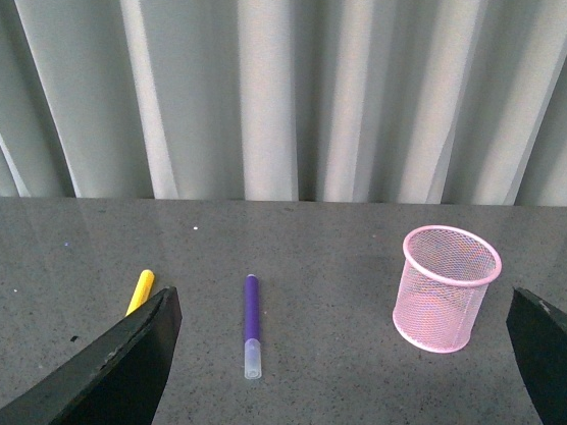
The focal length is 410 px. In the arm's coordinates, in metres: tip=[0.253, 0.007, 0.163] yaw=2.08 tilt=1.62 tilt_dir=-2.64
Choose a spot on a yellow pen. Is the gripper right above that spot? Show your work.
Yellow pen: pixel (141, 289)
Going straight down, the gripper lands: below the picture
Gap right in the picture ≈ -0.181 m
Gap up in the picture ≈ 0.284 m
Picture right, in the arm's axes = (cos(yaw), sin(yaw)) = (cos(2.08), sin(2.08)) = (-0.487, 0.873)
Picture up, in the arm's axes = (-sin(yaw), cos(yaw)) = (-0.873, -0.487)
Move = gap right × picture right + gap up × picture up = -0.181 × (-0.487, 0.873) + 0.284 × (-0.873, -0.487) = (-0.160, -0.296) m
Target = tip + move = (0.253, 0.007) + (-0.160, -0.296) = (0.093, -0.289) m
Distance to move = √((-0.160)² + (-0.296)²) = 0.336 m
Lined up (within 0.02 m)? 0.336 ≥ 0.02, so no
